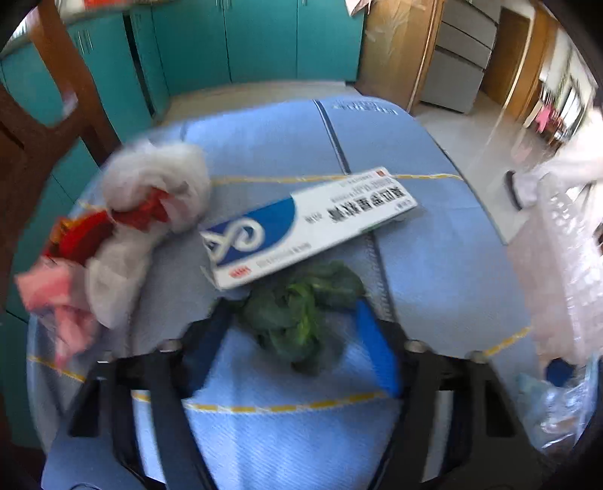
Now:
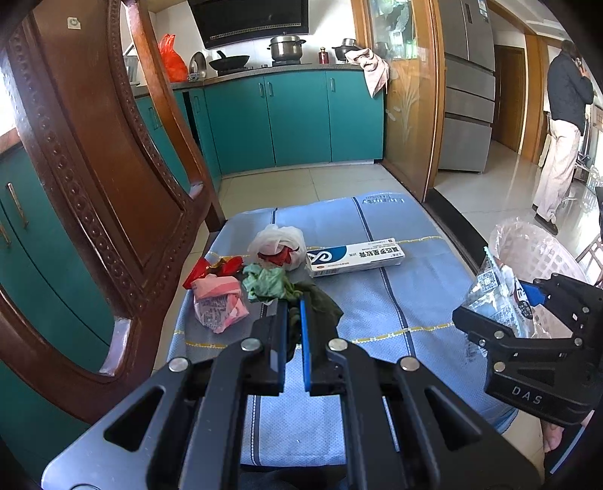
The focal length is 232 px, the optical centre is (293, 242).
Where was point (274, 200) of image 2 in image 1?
hidden
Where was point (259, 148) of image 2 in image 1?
[212, 64]
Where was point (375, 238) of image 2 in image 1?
[353, 167]
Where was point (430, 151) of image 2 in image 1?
[415, 75]
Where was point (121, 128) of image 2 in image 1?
out of view
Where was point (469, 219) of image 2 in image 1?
[451, 158]
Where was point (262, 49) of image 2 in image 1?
out of view
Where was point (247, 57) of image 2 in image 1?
out of view
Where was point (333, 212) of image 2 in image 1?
[280, 118]
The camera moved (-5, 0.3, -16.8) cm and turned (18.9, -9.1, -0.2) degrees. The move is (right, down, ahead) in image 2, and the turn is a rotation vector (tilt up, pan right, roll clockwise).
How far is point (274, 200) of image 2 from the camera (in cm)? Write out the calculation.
In image 1: hidden, so can't triangulate
Depth by eye ≈ 137.3 cm
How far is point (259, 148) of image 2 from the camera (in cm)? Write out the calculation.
In image 1: (212, 64)
Lens distortion: too large to triangulate
Depth by eye ≈ 156.3 cm
